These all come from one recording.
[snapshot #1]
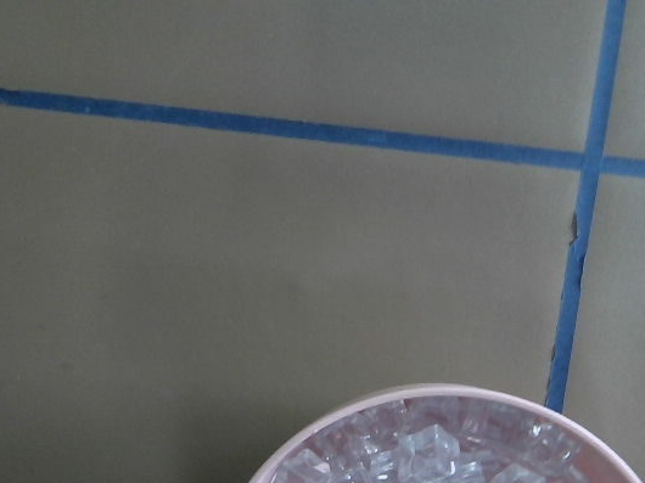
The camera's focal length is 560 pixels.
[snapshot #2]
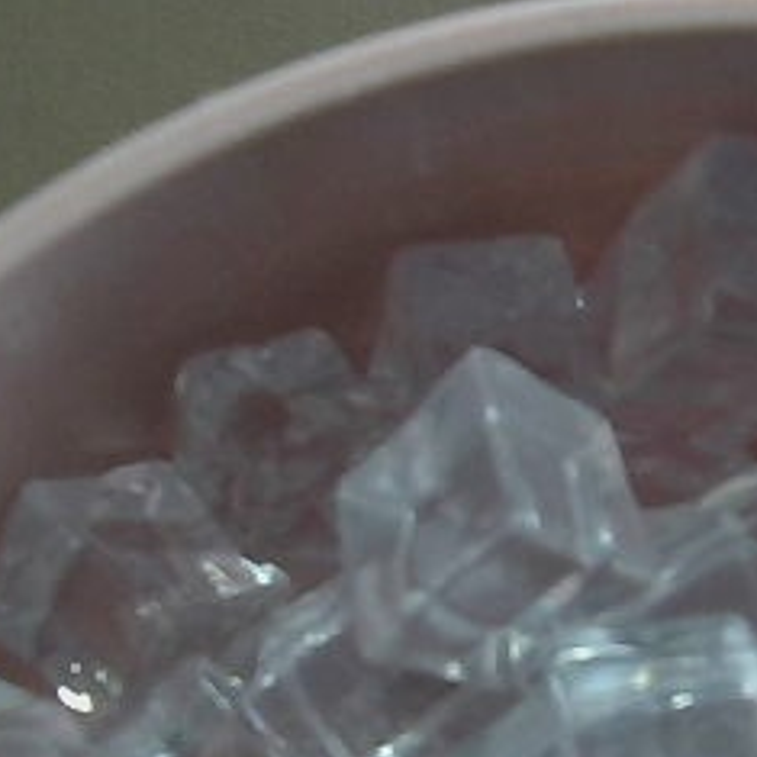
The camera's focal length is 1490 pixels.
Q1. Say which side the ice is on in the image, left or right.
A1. left

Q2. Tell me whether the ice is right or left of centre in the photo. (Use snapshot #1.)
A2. right

